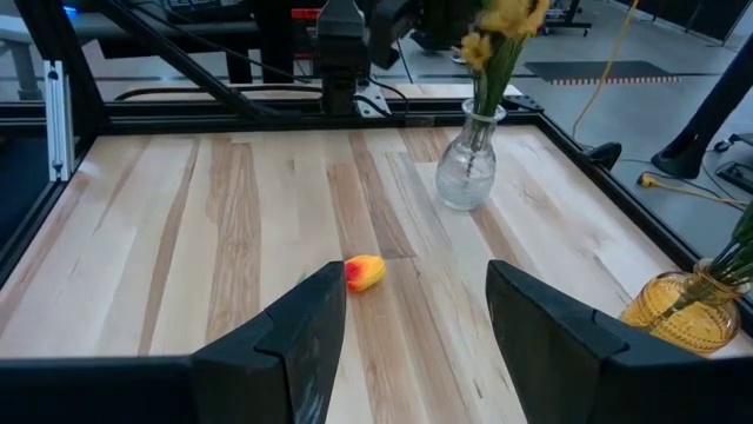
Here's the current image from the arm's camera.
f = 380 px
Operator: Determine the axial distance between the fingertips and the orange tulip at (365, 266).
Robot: ~24.7 cm
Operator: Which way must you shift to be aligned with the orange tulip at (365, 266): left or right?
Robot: Left
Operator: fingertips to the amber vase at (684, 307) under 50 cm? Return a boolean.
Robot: True
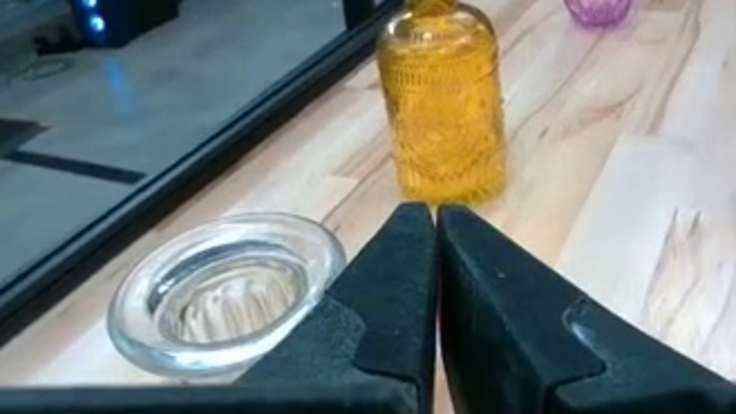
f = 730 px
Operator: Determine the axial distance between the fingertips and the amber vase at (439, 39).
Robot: ~26.0 cm
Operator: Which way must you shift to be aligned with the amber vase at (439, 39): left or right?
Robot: Right
